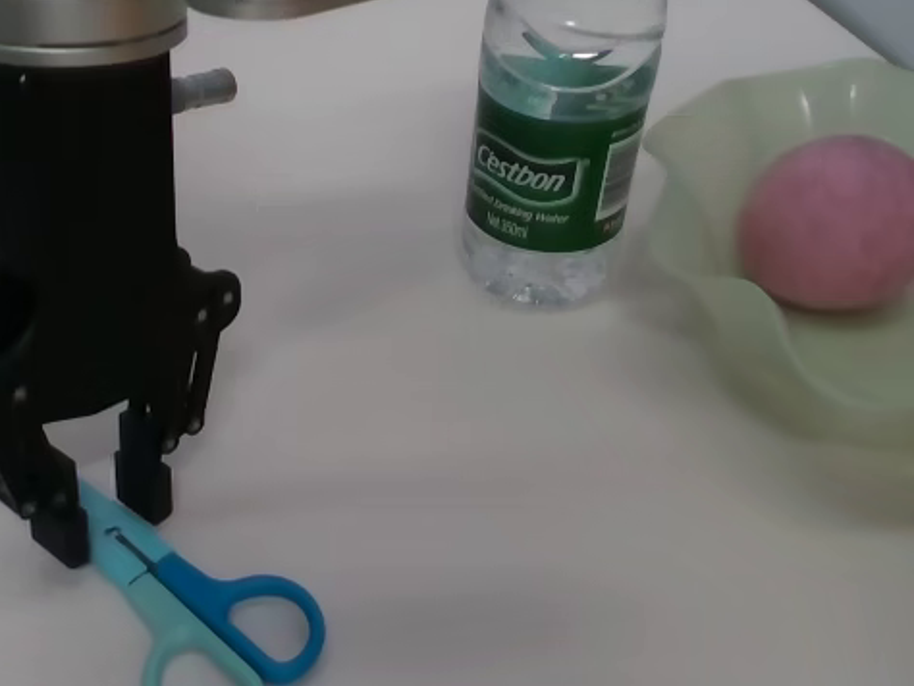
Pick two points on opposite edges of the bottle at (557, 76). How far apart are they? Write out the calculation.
Physical size ≈ 5.8 cm
Opposite edges: (480, 66), (652, 89)
Apparent size = √((652 − 480)² + (89 − 66)²) = 174 px
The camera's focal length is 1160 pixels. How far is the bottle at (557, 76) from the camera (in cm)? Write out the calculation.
Depth = focal length × physical size / apparent size = 1160 × 5.8 / 174 = 38.7 cm
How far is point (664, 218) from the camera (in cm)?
41.8
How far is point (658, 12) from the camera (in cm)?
38.4
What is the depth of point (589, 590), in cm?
34.4
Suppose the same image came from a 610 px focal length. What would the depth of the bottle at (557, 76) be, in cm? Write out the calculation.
Depth = focal length × physical size / apparent size = 610 × 5.8 / 174 = 20.3 cm
